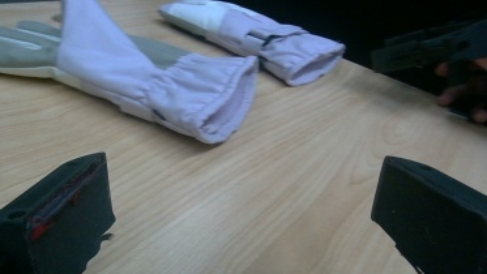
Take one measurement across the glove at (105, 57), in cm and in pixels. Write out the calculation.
True size ~ 21.9 cm
Opposite edges: (16, 29), (249, 103)
Size in pixels = sqrt((249 - 16)**2 + (103 - 29)**2) = 244 px
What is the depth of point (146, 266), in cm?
12.9
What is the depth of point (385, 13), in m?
0.40
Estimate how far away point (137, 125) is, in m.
0.21
